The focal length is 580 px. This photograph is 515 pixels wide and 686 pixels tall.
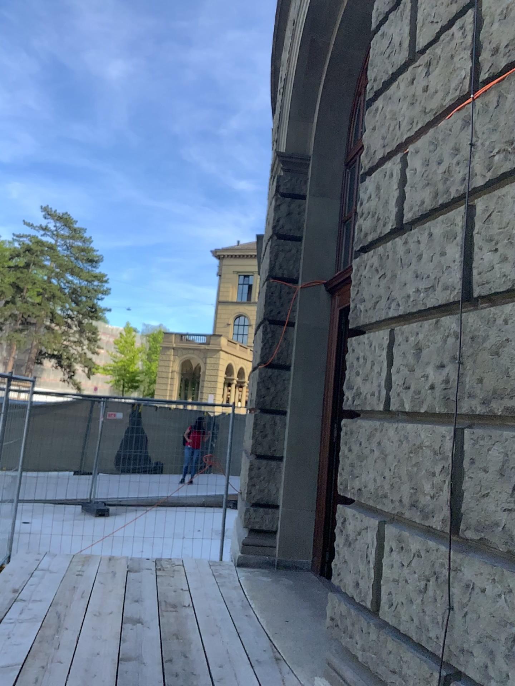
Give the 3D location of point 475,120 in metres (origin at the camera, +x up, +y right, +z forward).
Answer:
(0.99, 1.00, 2.64)

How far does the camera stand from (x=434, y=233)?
284 cm

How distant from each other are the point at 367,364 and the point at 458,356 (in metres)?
0.82

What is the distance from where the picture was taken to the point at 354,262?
360 centimetres

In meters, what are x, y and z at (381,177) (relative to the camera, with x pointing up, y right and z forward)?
(0.96, 0.75, 3.46)

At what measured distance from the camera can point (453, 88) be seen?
2.87 metres

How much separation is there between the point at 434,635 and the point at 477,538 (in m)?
0.50

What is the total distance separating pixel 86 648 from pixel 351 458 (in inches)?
83.7

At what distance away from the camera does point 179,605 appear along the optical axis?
4590 mm

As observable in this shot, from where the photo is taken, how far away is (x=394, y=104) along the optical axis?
341 centimetres

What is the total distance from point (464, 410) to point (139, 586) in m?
3.67

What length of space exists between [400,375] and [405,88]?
1672 millimetres

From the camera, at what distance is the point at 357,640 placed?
299 centimetres

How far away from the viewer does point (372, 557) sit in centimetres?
296

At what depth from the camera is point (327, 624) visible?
3.36 m

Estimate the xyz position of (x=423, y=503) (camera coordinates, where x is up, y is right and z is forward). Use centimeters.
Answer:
(-77, 76, 262)

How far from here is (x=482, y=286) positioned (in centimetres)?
244
